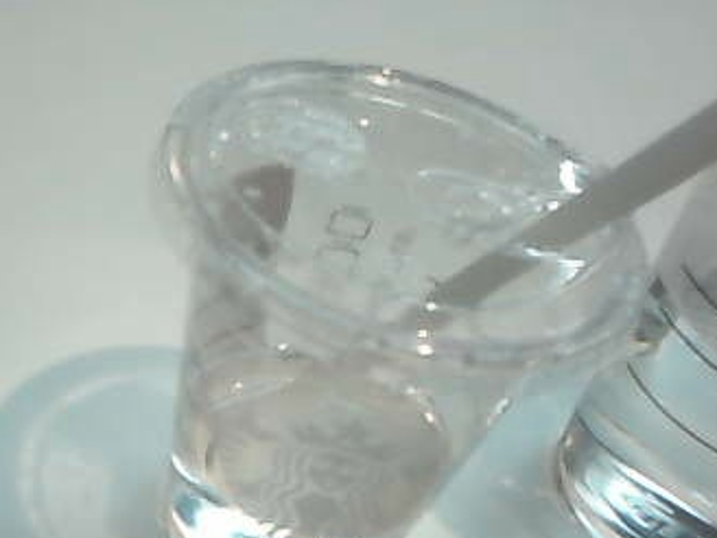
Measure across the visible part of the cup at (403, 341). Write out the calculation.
Actual span ≈ 10.0 cm
Edges: (397, 70), (408, 527)
Apparent span = √((408 - 397)² + (527 - 70)²) = 457 px
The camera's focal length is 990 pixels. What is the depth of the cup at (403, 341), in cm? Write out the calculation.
Distance = focal length × actual span / apparent span = 990 × 10.0 / 457 = 21.7 cm
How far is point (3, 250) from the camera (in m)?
0.32
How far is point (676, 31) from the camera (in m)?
0.58
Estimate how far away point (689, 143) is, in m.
0.17
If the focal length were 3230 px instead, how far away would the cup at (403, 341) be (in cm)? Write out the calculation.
Distance = focal length × actual span / apparent span = 3230 × 10.0 / 457 = 70.7 cm
